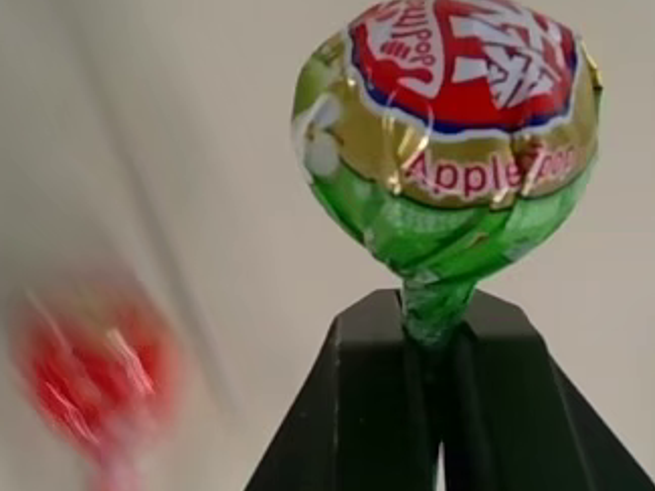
Question: gripper aperture needed for the green lollipop? Answer in metres.
Answer: 0.028m

